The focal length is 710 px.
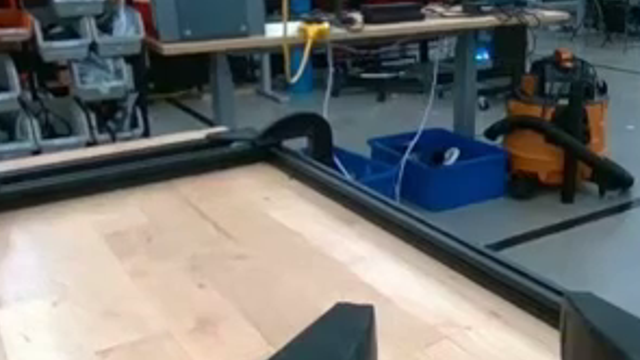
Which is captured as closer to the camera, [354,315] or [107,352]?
[354,315]

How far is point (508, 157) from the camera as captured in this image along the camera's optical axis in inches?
113.94

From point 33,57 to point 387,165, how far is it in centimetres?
129.9

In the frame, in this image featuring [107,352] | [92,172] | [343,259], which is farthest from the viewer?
[92,172]

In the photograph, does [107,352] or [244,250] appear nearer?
[107,352]

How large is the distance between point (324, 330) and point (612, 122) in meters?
3.965

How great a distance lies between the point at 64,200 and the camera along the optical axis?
733mm

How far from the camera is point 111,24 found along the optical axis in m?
2.245

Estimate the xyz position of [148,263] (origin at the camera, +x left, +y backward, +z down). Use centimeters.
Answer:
(13.4, -57.6, 6.7)

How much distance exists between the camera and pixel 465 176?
278.4 cm

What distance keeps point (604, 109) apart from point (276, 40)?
4.673 feet

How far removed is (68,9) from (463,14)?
1.665 metres

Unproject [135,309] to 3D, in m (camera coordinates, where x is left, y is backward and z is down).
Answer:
(0.126, -0.501, 0.090)

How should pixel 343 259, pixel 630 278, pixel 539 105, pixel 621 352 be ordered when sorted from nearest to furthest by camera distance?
pixel 621 352 → pixel 343 259 → pixel 630 278 → pixel 539 105

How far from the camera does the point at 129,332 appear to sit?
1.549ft

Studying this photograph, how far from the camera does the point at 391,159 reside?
9.378ft

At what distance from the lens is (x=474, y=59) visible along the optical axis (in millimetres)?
3272

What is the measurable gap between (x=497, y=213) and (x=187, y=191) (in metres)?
2.128

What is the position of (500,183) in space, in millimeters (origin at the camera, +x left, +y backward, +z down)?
(-757, -2882, 15)

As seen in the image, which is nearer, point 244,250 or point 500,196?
point 244,250

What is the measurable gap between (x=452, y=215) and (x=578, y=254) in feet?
1.853

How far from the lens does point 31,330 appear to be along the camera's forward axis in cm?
48.3

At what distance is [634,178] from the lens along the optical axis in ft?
9.446
